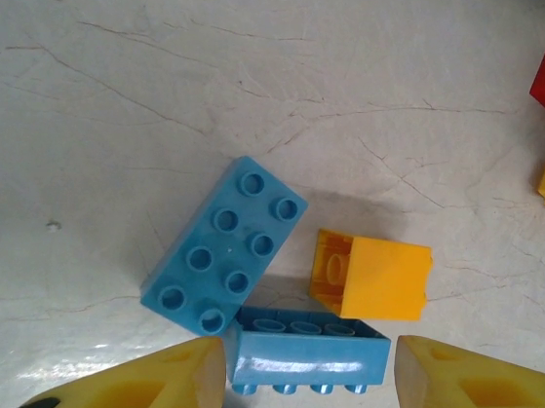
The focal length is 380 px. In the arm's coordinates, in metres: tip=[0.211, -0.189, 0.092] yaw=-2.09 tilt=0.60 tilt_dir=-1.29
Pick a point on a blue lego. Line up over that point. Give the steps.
Blue lego: at (307, 350)
Spot straight below the gripper: (245, 302)
Error right in the picture ≈ 0.020 m
Error up in the picture ≈ -0.017 m
Picture right, in the arm's axes = (cos(yaw), sin(yaw)) = (cos(-2.09), sin(-2.09)) = (-0.496, -0.868)
Picture up, in the arm's axes = (-sin(yaw), cos(yaw)) = (0.868, -0.496)
Move = error right × picture right + error up × picture up = 0.020 × (-0.496, -0.868) + (-0.017) × (0.868, -0.496) = (-0.025, -0.009) m
Target = tip + move = (0.211, -0.189) + (-0.025, -0.009) = (0.186, -0.198) m
Length of the move = √((-0.025)² + (-0.009)²) = 0.027 m
Lined up before moving (within 0.02 m)? 0.027 ≥ 0.02, so no
